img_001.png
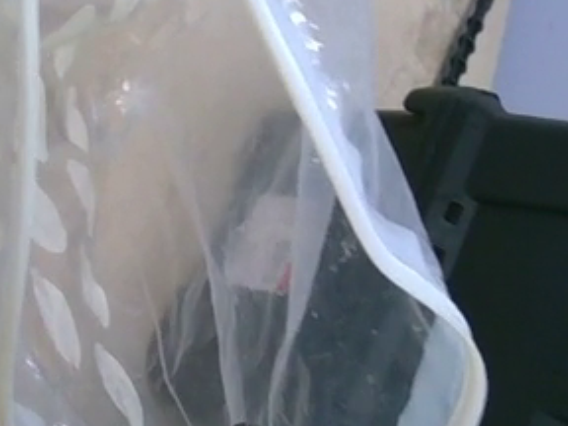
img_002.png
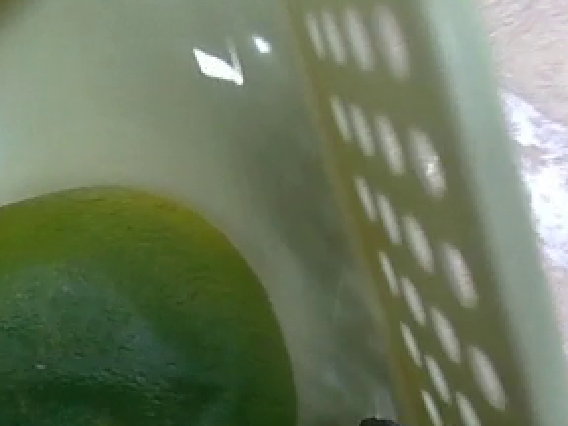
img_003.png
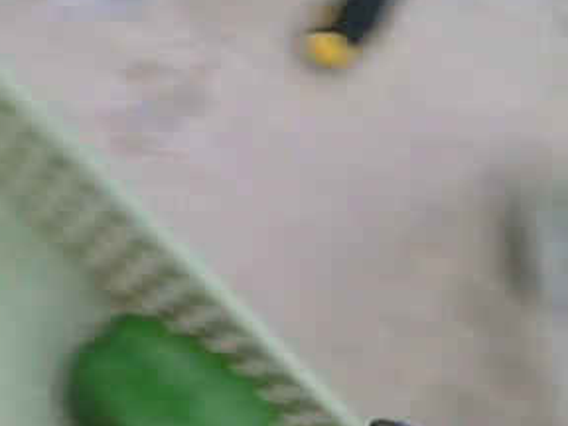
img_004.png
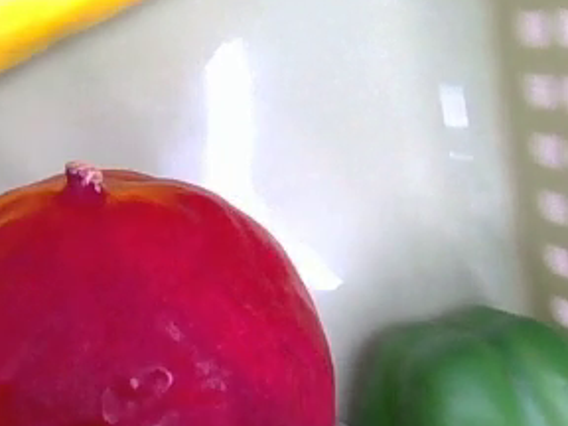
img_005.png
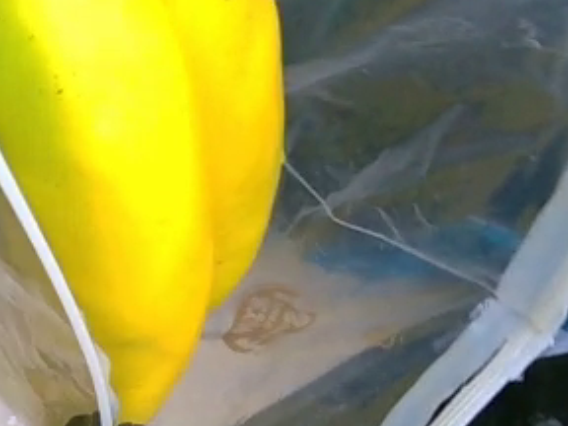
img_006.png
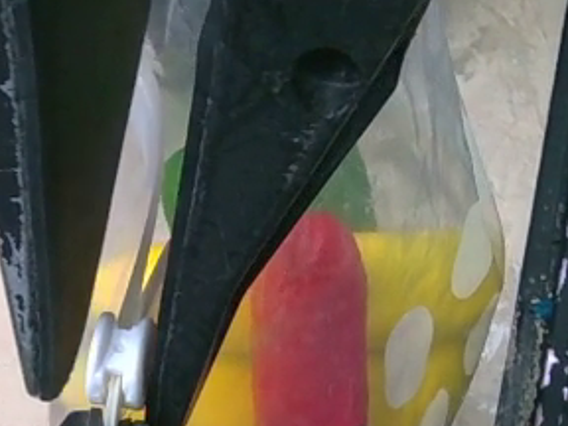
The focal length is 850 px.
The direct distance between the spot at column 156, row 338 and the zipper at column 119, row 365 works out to 1 centimetre.
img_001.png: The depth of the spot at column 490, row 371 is 36 centimetres.
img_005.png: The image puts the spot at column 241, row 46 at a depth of 14 centimetres.
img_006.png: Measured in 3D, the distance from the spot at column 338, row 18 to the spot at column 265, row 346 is 12 centimetres.
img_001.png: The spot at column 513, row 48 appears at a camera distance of 88 centimetres.
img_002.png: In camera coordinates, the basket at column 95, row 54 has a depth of 17 centimetres.
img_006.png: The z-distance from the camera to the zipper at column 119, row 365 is 14 centimetres.
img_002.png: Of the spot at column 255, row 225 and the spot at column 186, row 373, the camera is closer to the spot at column 186, row 373.
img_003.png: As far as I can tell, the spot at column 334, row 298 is 43 centimetres from the camera.
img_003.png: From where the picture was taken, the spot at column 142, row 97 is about 42 centimetres away.
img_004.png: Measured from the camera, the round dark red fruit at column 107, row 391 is 10 centimetres away.
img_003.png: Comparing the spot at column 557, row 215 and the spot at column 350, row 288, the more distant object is the spot at column 557, row 215.
